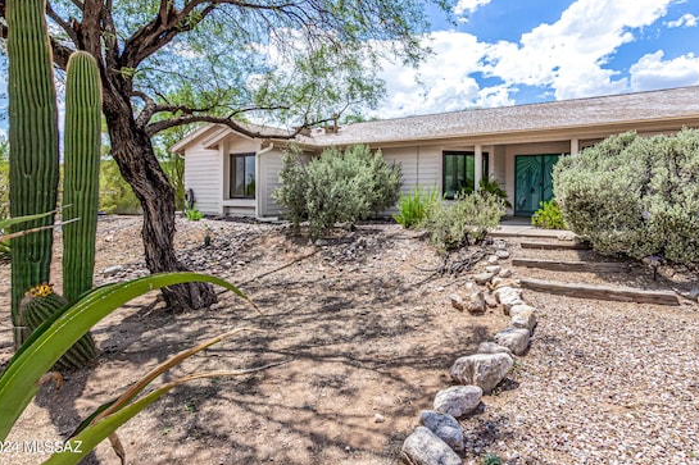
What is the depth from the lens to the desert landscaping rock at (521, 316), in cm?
404.7
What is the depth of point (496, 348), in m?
3.412
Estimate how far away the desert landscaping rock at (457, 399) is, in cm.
262.9
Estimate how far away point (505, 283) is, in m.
5.309
